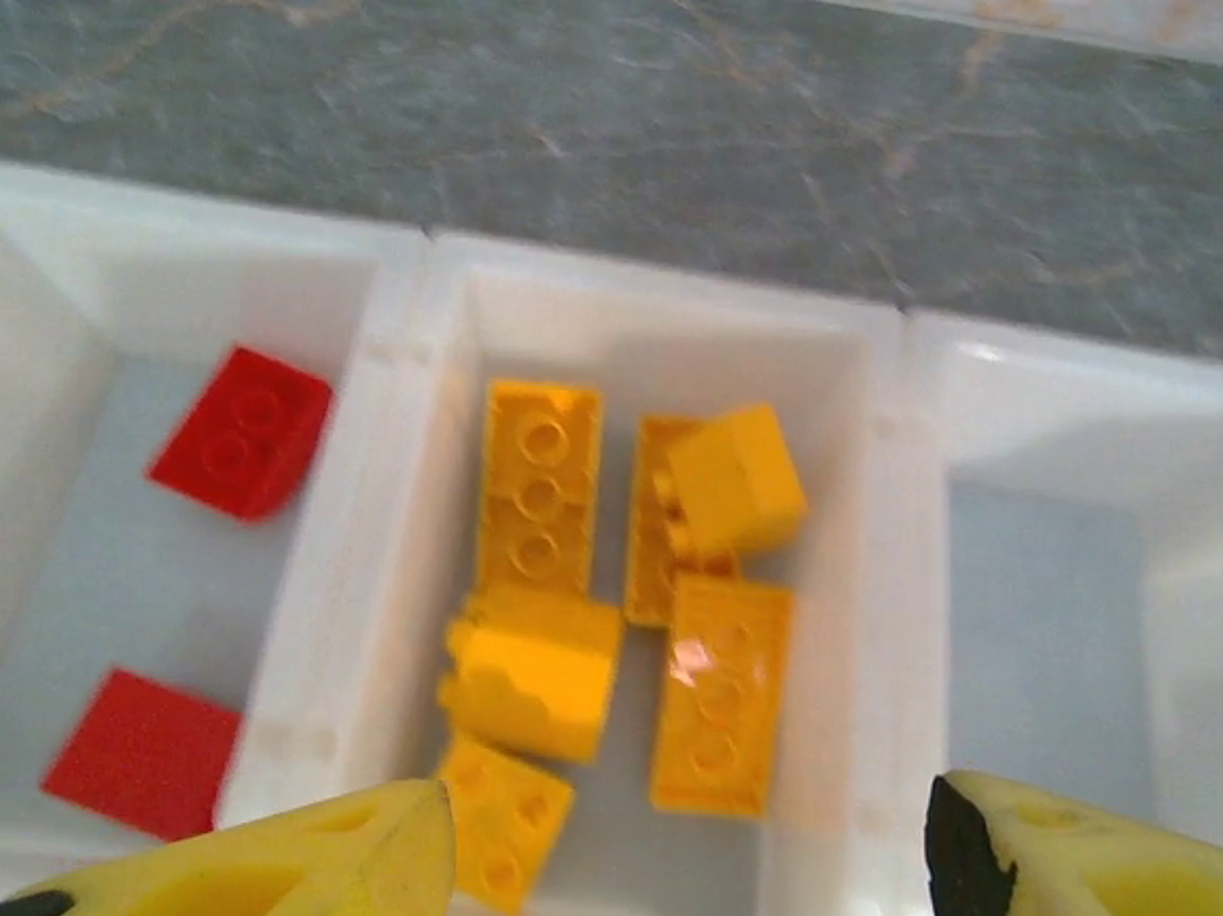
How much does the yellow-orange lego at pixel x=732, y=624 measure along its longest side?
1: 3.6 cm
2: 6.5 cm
2: 6.5 cm
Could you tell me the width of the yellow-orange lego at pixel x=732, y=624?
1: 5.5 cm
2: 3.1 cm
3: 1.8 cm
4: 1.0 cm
2: 3.1 cm
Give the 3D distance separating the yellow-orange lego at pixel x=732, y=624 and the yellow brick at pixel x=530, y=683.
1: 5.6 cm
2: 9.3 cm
1: 5.6 cm
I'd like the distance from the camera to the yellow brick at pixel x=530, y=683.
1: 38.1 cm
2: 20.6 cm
2: 20.6 cm
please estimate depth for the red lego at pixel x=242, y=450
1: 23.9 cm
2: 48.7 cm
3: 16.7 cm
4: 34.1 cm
1: 23.9 cm
